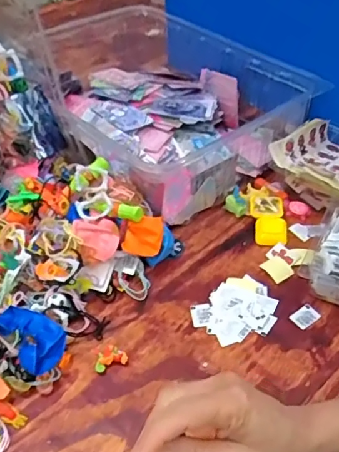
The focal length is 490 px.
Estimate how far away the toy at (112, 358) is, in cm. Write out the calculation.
Edge pixels: (94, 368), (127, 355)
Actual size ≈ 4.0 cm
Apparent size = sqrt((127 - 94)^2 + (368 - 355)^2) = 35 px
Distance from the camera = focal length * actual size / apparent size = 490 * 4.0 / 35 = 56.0 cm
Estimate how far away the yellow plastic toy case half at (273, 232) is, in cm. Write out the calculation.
Edge pixels: (254, 231), (287, 231)
Actual size ≈ 4.6 cm
Apparent size = 287 - 254 = 33 px
Distance from the camera = focal length * actual size / apparent size = 490 * 4.6 / 33 = 68.3 cm
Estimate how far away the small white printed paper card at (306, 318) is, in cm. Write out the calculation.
Edge pixels: (295, 325), (314, 309)
Actual size ≈ 3.1 cm
Apparent size = sqrt((314 - 295)^2 + (325 - 309)^2) = 25 px
Distance from the camera = focal length * actual size / apparent size = 490 * 3.1 / 25 = 60.8 cm
